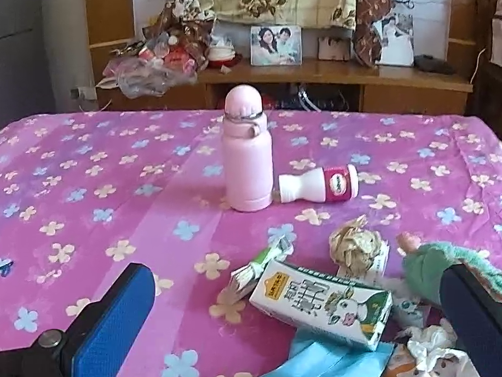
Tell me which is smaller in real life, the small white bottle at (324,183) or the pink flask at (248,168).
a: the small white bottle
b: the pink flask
a
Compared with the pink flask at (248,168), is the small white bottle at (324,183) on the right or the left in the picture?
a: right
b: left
a
